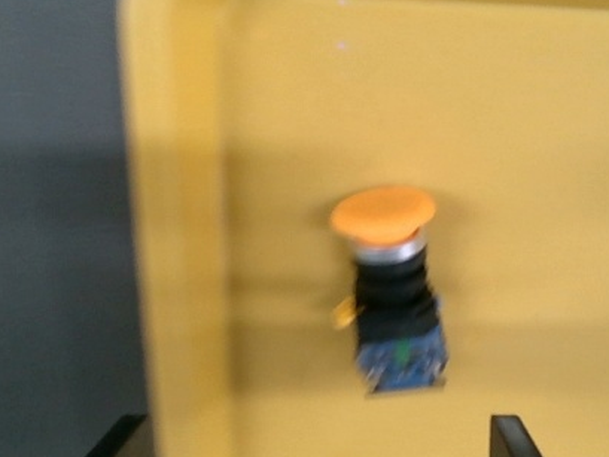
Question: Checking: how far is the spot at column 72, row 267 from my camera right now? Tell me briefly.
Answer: Depth: 26 cm.

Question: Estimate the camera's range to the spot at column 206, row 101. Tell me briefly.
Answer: Around 22 cm.

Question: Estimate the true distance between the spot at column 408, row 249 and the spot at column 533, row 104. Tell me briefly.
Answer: Roughly 8 cm.

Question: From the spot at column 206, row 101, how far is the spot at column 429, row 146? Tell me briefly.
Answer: Roughly 9 cm.

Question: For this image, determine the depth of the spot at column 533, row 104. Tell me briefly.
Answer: About 22 cm.

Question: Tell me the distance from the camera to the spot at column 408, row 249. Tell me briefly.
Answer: Maybe 21 cm.

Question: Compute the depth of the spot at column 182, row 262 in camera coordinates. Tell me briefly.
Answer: 22 cm or so.

